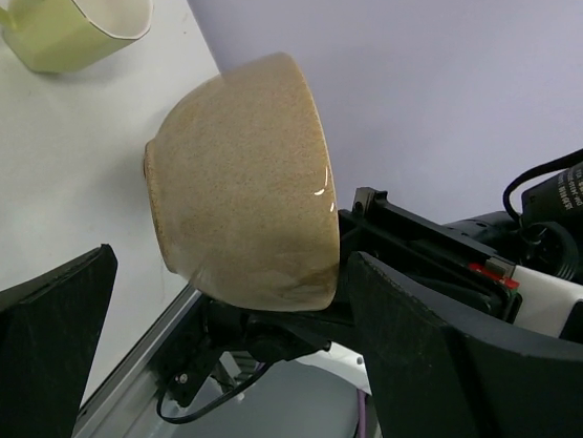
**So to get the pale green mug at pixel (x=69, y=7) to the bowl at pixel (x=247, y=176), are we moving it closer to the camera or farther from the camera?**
Closer.

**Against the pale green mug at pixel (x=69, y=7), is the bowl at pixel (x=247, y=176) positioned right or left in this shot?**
Right.

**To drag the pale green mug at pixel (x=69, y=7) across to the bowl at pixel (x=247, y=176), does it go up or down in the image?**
Down.

